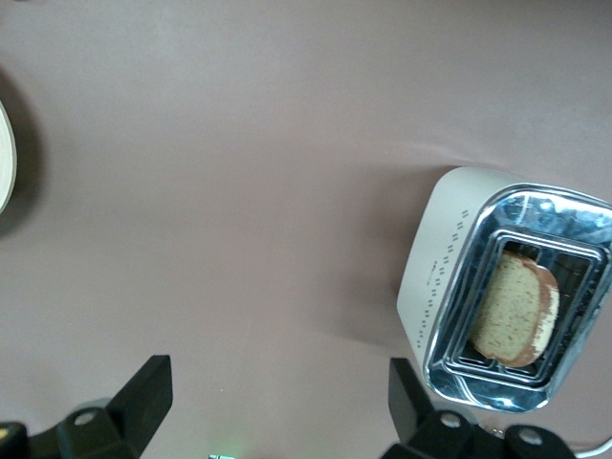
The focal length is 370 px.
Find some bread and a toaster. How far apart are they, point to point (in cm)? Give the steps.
Bread: at (514, 319), depth: about 35.3 cm
Toaster: at (483, 212), depth: about 35.0 cm
Gap across the image: about 10.8 cm
Depth gap = 35.3 - 35.0 = 0.3 cm
Total distance = sqrt(gap across the image^2 + depth gap^2) = sqrt(10.8^2 + 0.3^2) = 10.8 cm
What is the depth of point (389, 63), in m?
0.477
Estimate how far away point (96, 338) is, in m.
0.603
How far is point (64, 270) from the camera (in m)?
0.571
